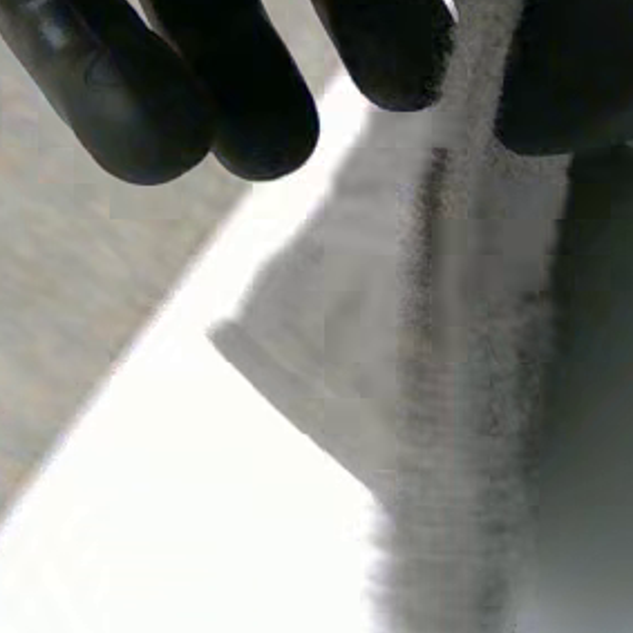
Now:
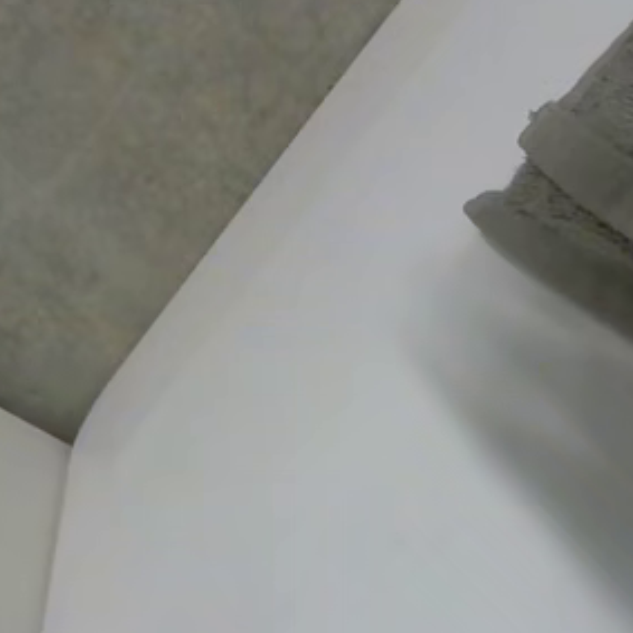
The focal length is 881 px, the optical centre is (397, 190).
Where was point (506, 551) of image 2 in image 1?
out of view
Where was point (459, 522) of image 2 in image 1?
out of view
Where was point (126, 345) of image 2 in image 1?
[20, 475]
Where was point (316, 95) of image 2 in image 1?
[226, 200]
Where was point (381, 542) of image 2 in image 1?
out of view
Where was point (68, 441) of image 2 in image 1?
out of view
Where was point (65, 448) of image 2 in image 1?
out of view
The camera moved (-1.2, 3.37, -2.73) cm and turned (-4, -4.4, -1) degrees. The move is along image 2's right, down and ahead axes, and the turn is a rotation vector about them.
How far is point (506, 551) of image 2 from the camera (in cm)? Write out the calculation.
Match in image 1: out of view, so can't triangulate
Depth ≈ 20.2 cm
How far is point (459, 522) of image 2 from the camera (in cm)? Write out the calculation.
Match in image 1: out of view, so can't triangulate
Depth ≈ 22.3 cm
